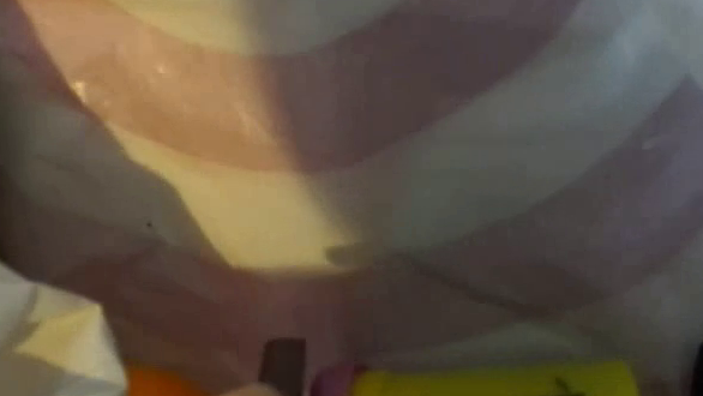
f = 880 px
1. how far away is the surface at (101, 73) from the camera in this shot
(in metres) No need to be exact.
0.18 m
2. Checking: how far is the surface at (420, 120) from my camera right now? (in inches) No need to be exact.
6 in
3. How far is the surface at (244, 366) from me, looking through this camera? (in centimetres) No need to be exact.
20 cm
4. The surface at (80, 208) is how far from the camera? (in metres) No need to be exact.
0.19 m
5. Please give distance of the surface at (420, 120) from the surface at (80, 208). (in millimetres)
78 mm
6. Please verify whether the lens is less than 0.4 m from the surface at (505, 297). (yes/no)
yes
